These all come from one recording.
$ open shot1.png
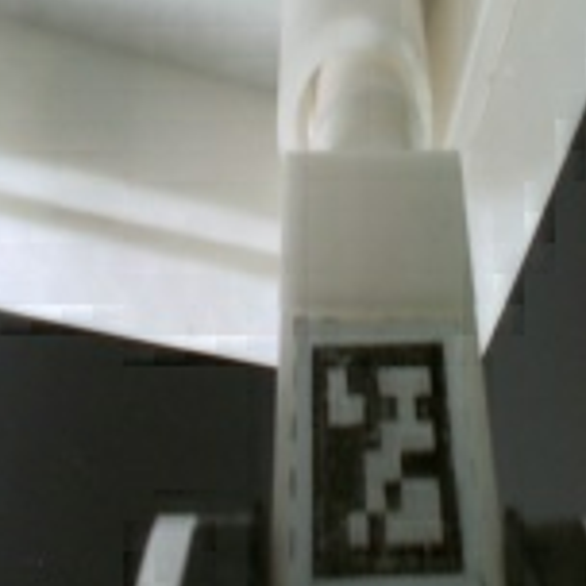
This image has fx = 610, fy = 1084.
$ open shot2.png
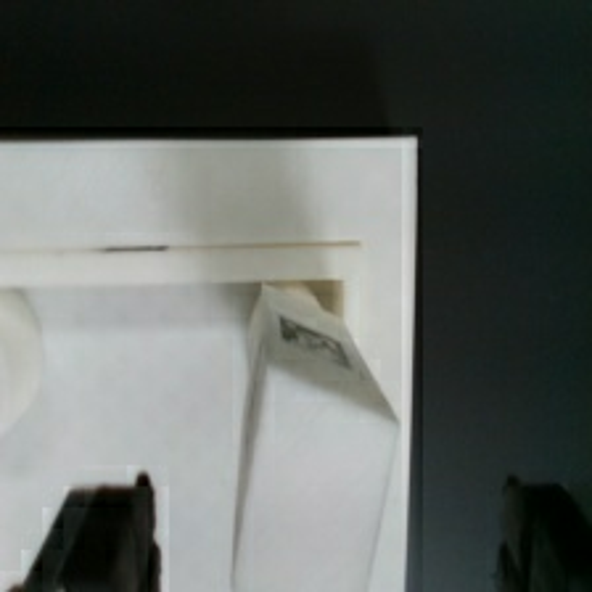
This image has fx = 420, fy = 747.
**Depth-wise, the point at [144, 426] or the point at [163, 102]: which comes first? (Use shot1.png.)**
point at [163, 102]

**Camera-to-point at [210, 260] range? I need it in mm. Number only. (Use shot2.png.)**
144

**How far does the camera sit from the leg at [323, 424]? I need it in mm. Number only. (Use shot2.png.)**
87

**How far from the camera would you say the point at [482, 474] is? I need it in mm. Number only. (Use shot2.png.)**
196

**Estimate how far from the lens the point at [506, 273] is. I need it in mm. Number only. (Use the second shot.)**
187

